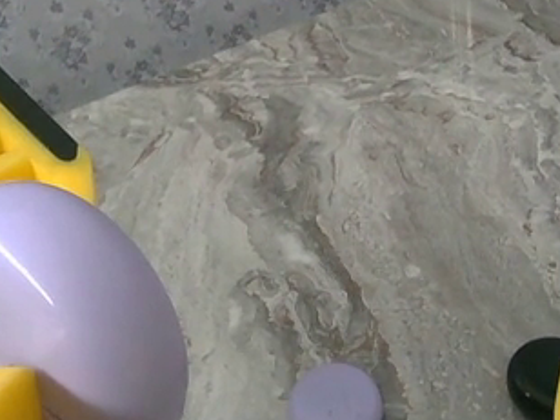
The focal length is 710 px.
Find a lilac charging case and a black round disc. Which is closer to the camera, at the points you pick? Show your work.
Lilac charging case: at (24, 277), depth ≈ 9.0 cm
Black round disc: at (537, 362), depth ≈ 36.1 cm
Comparison: 9.0 < 36.1
Closer: lilac charging case
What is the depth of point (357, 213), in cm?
50.2
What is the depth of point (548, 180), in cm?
49.5
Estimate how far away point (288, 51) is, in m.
0.705
